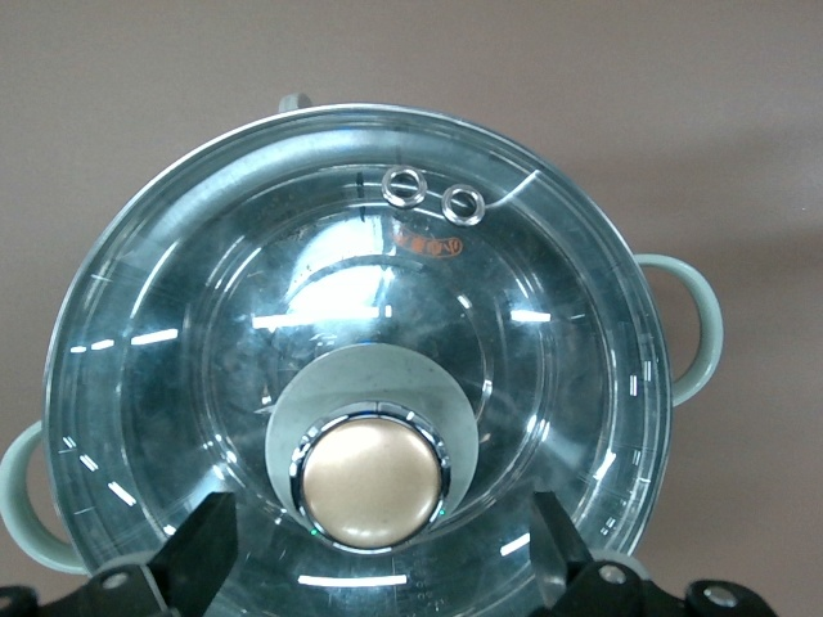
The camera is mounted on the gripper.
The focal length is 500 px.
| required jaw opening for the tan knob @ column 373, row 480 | 3.8 cm. |
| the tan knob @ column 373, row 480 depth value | 13.5 cm. |
